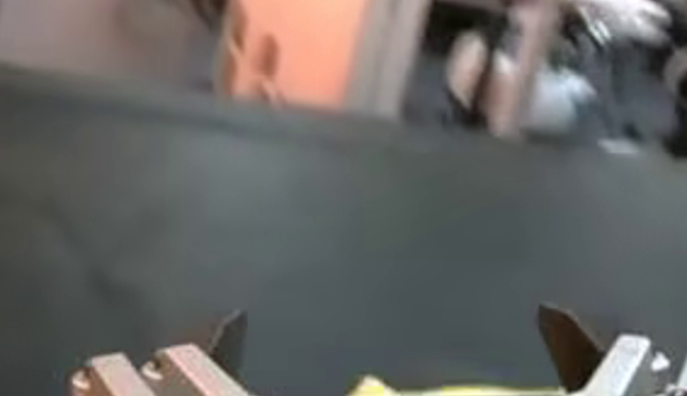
Input: Which is more close to camera, the point at (134, 40) or the point at (620, 244)?
Output: point at (620, 244)
Input: What's the depth to the point at (583, 83) in m? Digits only.
Output: 3.09
Input: How far away from the viewer does the point at (469, 112) sit in m? Digits only.
Output: 2.64
Input: Roughly how far is the point at (620, 244) from the point at (27, 44) in the actual scene in m? Digits only.
Output: 2.65
Input: What's the camera's distance to the point at (489, 105) in m? Digits only.
Output: 2.76
